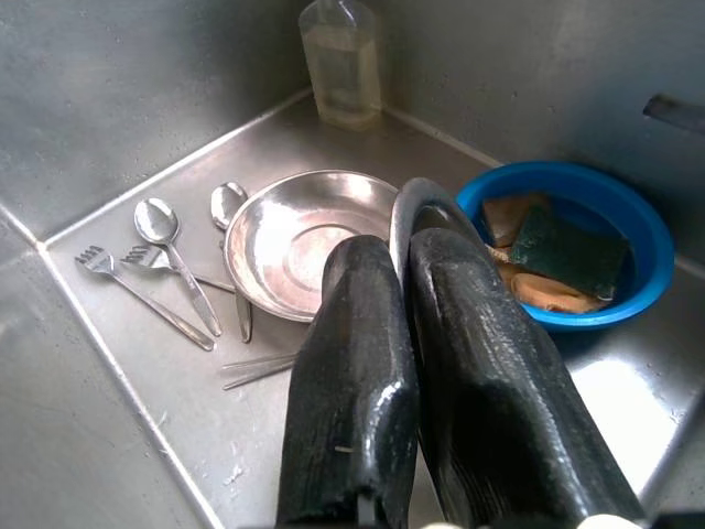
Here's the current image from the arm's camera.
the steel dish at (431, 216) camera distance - 110 millimetres.
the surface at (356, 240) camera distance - 82 millimetres.
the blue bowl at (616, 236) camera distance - 347 millimetres.
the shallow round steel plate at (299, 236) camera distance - 407 millimetres.
